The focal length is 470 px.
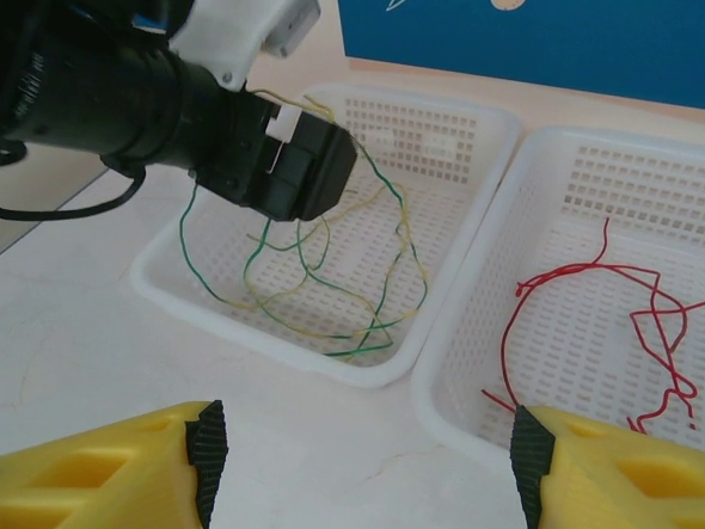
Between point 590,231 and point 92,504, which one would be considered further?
point 590,231

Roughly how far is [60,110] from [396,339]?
1.083ft

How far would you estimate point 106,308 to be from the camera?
51.8 centimetres

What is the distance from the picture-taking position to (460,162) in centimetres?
53.8

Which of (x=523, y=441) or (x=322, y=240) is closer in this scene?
(x=523, y=441)

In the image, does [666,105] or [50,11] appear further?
[666,105]

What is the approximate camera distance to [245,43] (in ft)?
0.772

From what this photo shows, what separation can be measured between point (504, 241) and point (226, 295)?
0.284 meters

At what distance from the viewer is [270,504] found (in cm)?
36.6

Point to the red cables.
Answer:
(650, 319)

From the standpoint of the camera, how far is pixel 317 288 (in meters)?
0.493

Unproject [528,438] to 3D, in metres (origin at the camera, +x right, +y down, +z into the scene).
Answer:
(0.033, 0.032, 0.086)

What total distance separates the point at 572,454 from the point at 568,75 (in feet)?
1.563

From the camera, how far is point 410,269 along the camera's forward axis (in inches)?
19.34

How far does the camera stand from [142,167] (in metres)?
0.233

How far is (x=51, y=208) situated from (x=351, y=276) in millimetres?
518

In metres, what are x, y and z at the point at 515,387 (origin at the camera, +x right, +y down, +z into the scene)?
(0.138, 0.104, 0.395)

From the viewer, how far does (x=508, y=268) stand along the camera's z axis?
1.411ft
